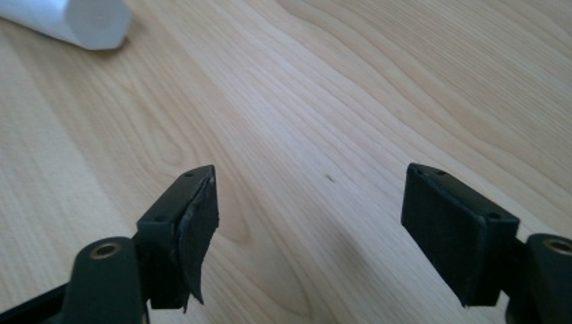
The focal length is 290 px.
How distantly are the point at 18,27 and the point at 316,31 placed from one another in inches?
7.17

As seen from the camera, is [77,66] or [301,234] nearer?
[301,234]

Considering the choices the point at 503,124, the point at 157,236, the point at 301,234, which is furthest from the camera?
the point at 503,124

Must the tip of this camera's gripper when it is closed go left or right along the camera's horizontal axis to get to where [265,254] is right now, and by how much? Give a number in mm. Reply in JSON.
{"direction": "left", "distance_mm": 18}

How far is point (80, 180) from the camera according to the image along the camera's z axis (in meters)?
0.139

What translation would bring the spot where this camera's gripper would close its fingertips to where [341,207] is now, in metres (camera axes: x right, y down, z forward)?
(0.017, 0.015, 0.024)

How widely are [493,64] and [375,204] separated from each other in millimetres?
119

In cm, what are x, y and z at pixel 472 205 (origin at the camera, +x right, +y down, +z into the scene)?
(4.5, 1.1, 6.9)

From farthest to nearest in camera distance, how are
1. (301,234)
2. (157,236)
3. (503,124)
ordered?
1. (503,124)
2. (301,234)
3. (157,236)

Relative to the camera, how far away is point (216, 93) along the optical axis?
0.161 metres

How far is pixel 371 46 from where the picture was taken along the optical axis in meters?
0.177

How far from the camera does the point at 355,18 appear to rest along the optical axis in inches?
7.37

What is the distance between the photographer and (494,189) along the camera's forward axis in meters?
0.141

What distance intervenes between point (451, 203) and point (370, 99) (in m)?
0.098

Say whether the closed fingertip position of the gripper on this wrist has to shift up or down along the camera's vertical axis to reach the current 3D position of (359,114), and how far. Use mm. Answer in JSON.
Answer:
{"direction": "up", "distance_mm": 32}

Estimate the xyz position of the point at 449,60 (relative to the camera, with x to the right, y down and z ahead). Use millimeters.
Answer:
(98, -61, 174)

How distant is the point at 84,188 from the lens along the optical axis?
13.7cm

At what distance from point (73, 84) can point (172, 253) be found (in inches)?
5.85

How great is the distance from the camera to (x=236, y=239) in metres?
0.129

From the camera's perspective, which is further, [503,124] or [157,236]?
[503,124]

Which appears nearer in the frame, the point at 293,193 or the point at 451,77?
the point at 293,193

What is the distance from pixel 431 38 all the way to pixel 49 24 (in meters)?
0.215

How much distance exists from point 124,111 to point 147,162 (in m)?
0.035

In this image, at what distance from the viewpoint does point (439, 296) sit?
0.121 meters

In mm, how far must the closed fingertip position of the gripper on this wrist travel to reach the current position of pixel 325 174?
32

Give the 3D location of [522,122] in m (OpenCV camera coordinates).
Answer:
(0.128, -0.021, 0.157)

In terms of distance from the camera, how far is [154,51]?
0.172 m
